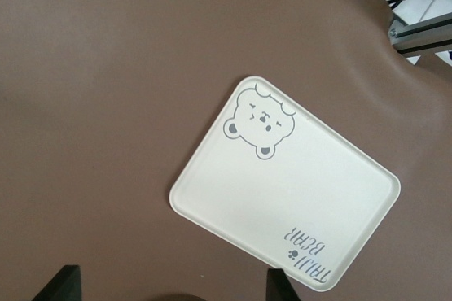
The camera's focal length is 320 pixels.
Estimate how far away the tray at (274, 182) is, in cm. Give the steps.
Actual size ≈ 26.8 cm
Edge pixels: (245, 250), (327, 126)
Size in pixels = √((327 − 245)² + (250 − 126)²) = 149 px
Distance from the camera = focal length × actual size ÷ size in pixels = 320 × 26.8 ÷ 149 = 57.6 cm
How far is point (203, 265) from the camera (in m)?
0.575
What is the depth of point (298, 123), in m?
0.552
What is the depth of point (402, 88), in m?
0.569
